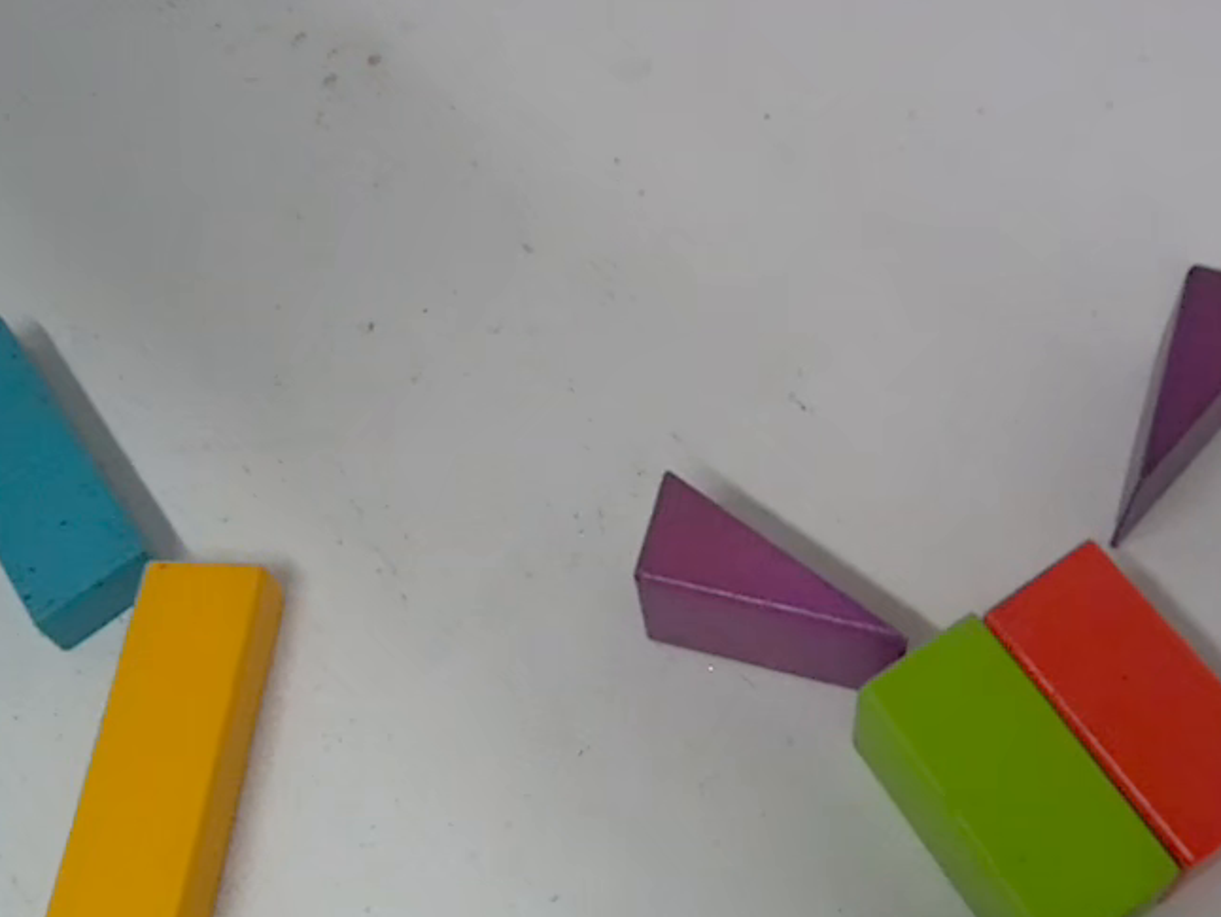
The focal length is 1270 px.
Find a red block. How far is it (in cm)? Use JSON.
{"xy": [1172, 736], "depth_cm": 24.6}
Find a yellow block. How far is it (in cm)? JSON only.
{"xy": [152, 830], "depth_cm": 26.9}
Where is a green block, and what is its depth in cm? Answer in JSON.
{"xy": [997, 783], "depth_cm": 24.5}
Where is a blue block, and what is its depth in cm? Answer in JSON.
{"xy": [63, 539], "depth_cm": 30.5}
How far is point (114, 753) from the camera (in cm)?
27.7
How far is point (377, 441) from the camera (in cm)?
32.8
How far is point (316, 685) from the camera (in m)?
0.298
